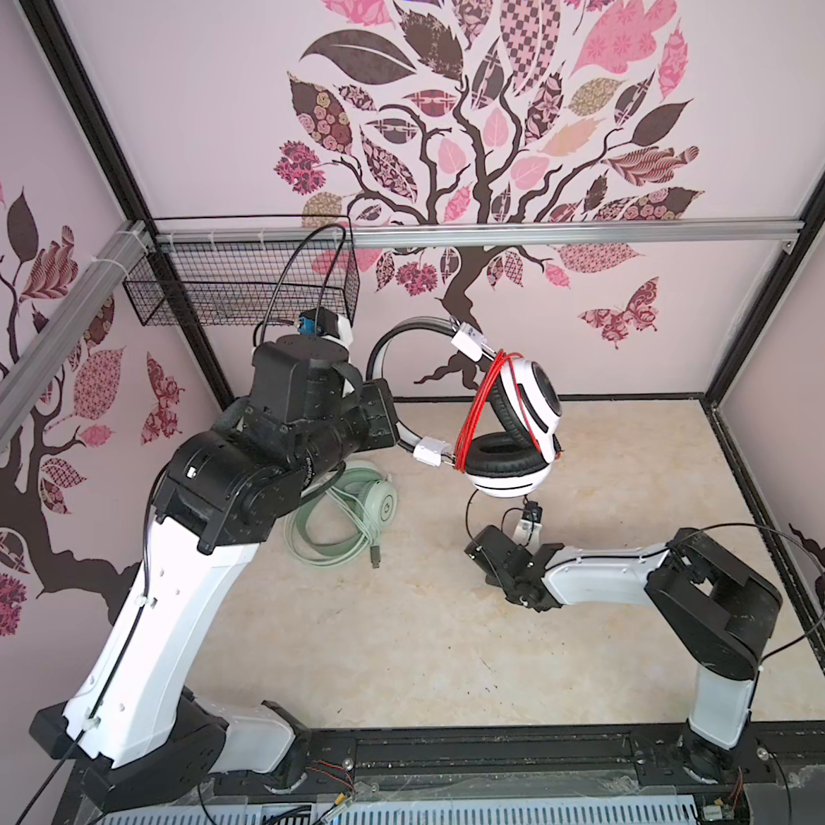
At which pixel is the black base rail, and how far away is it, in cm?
(468, 767), 76.4 cm
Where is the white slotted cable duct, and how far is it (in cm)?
(679, 813), 72.0 cm
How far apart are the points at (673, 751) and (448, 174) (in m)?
0.987
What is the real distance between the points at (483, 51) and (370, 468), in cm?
70.6
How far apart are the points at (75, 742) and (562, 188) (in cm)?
97.2
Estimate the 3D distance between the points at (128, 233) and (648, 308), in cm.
100.7
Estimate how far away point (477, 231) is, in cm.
95.4
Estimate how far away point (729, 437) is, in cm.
122.7
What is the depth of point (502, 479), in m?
0.537
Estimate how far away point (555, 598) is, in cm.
67.6
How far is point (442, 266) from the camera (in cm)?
102.1
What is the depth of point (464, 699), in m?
0.819
